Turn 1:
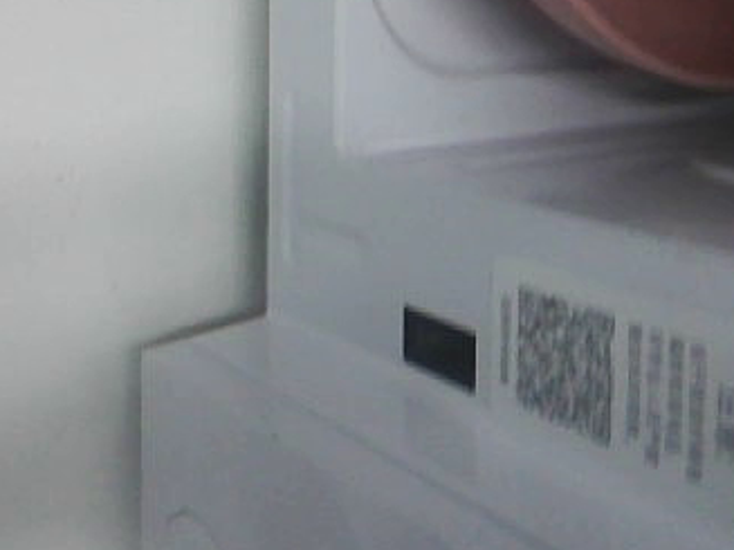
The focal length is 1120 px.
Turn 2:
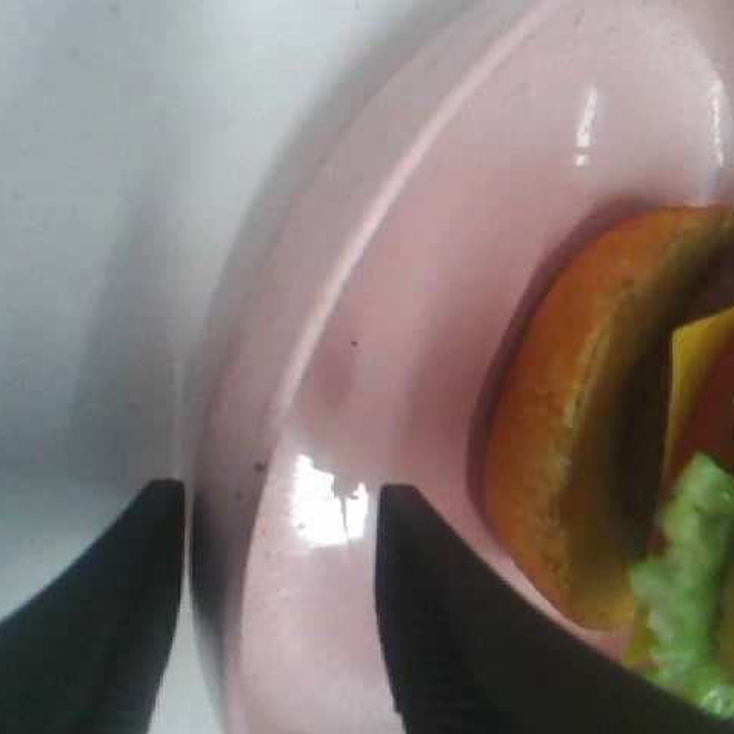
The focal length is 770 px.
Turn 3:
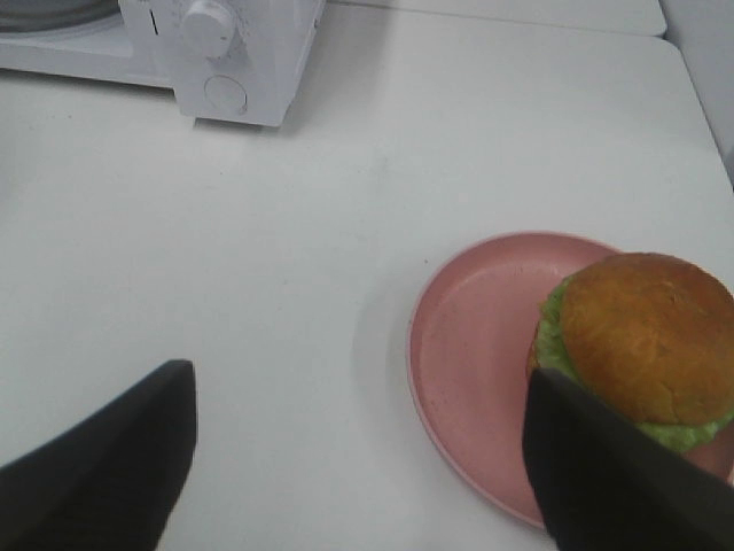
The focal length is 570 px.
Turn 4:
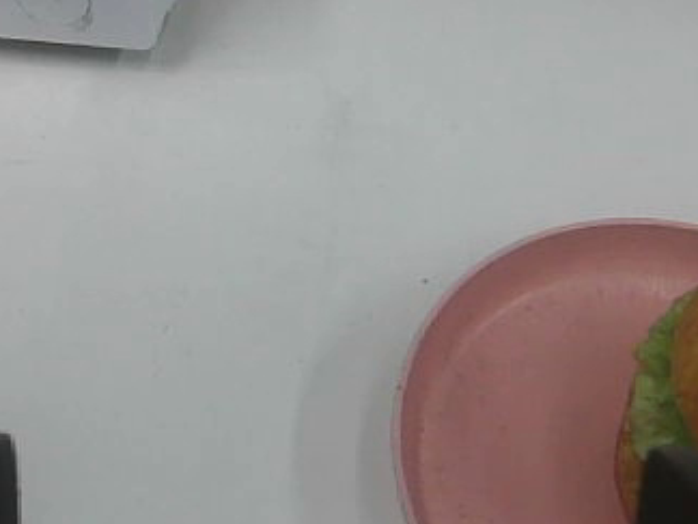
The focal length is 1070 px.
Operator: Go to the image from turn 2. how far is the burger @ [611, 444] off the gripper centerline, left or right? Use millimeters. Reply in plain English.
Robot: Estimate: 66 mm to the right.
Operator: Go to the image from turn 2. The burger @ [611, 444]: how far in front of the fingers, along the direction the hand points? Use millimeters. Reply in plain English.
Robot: Roughly 37 mm ahead of the tips.
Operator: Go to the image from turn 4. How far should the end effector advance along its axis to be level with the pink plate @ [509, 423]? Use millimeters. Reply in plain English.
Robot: Roughly 237 mm ahead of the tips.
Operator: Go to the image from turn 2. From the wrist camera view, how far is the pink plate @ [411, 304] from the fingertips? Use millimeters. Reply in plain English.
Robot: I estimate 50 mm.
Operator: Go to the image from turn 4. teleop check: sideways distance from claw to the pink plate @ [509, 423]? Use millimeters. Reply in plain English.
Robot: 66 mm to the right or so.
